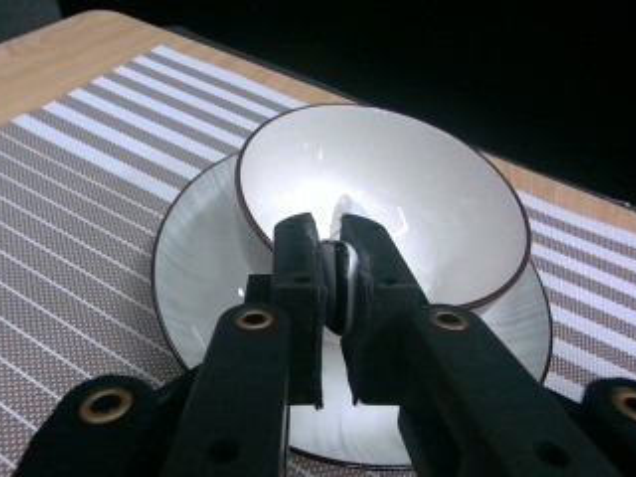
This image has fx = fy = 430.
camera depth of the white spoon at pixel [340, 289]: 92 mm
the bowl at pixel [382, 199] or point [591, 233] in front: the bowl at pixel [382, 199]
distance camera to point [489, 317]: 213 mm
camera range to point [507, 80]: 1170 mm
